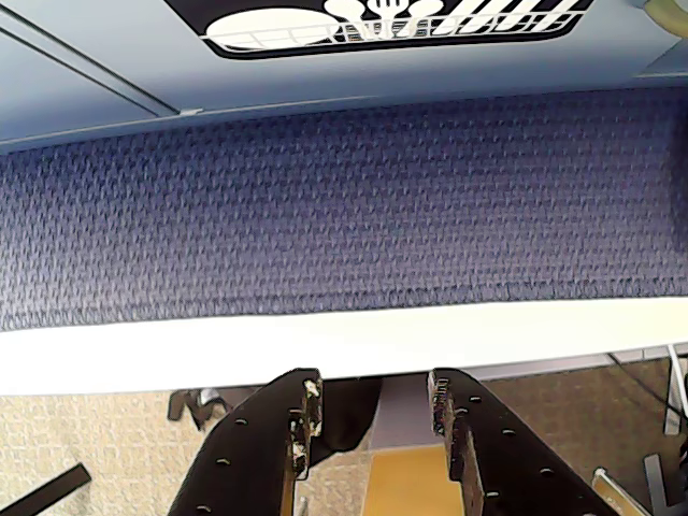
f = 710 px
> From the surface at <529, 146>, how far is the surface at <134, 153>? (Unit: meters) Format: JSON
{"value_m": 0.171}
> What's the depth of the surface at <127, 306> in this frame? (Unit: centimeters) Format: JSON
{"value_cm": 31.1}
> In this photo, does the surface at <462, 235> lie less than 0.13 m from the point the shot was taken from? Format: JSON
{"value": false}
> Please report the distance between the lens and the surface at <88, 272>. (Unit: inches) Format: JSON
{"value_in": 12.2}
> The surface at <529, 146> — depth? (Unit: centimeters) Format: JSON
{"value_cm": 29.9}
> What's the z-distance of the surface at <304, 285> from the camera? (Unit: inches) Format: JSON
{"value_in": 12.1}
